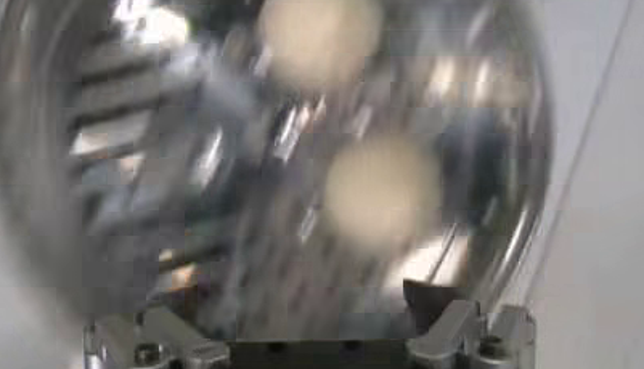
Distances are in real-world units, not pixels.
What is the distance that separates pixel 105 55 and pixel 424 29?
20.0cm

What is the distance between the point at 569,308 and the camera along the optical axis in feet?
1.830

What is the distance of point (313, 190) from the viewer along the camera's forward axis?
1.112ft

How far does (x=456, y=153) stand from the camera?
1.119 feet

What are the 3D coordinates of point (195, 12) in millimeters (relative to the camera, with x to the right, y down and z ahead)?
(-79, -107, 323)

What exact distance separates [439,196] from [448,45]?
0.096m

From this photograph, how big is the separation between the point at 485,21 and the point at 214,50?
0.166 m

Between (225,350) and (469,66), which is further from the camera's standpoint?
(469,66)

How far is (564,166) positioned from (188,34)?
42.6 centimetres

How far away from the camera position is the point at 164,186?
318mm

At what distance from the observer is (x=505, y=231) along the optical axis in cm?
31.0

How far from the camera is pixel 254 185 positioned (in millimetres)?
332

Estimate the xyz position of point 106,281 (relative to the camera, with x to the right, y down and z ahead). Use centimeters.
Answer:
(-12.5, 5.6, 30.0)

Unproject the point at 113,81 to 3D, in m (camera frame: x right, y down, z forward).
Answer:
(-0.126, -0.062, 0.311)

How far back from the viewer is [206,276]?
323 millimetres

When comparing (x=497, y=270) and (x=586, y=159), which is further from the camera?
(x=586, y=159)

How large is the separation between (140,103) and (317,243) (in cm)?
14.0

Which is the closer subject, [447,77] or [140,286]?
[140,286]

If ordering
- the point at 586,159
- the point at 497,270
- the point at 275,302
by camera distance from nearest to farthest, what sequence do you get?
the point at 497,270 < the point at 275,302 < the point at 586,159

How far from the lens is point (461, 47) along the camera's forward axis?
0.339 meters

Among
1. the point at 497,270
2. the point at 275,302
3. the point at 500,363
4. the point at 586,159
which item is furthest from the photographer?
the point at 586,159

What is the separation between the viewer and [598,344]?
1.849 feet

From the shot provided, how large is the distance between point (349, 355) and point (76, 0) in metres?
0.240
